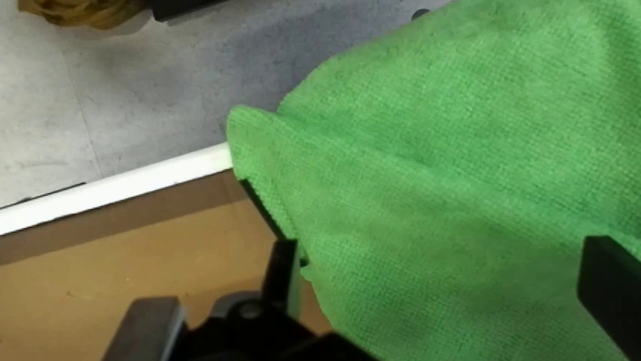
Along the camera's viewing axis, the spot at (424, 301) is 0.178 metres out.
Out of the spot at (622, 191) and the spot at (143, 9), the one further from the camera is the spot at (143, 9).
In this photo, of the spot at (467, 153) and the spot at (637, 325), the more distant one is the spot at (467, 153).
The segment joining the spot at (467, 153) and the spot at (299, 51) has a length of 0.651 metres.
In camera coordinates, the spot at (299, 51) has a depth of 0.794 metres.
